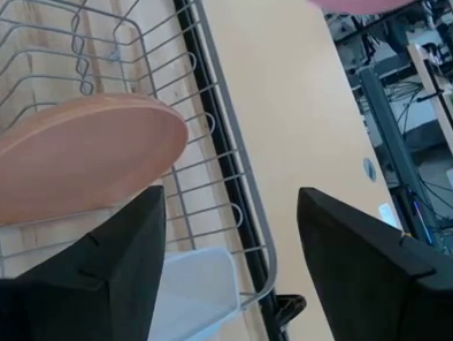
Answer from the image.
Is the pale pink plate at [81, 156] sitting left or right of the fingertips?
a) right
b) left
b
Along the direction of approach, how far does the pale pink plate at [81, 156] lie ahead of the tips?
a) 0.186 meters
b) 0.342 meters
a
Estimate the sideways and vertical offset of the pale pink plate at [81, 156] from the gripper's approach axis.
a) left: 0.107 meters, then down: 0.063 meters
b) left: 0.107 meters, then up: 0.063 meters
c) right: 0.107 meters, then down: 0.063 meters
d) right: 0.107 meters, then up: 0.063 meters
a
